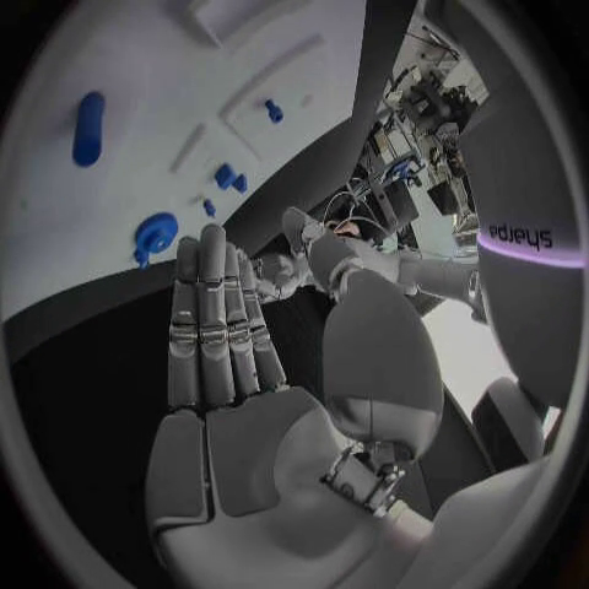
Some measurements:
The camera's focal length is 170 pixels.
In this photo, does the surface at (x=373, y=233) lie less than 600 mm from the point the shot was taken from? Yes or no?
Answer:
No.
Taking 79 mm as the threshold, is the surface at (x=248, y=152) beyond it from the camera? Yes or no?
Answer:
Yes.
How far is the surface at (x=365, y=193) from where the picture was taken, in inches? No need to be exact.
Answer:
43 in.
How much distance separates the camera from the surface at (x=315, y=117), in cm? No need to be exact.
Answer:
18 cm.
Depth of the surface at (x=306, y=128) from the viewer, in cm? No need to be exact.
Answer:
19 cm.
